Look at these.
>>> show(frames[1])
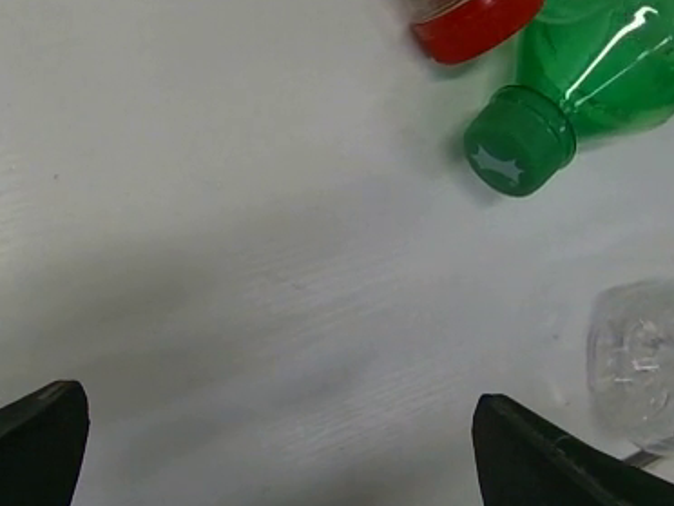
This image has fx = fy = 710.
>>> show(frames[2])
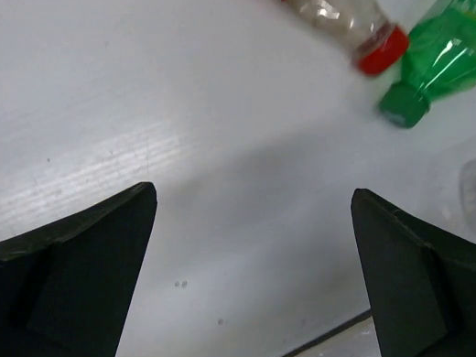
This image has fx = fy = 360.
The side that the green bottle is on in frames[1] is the right.
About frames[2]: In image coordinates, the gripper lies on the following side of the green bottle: left.
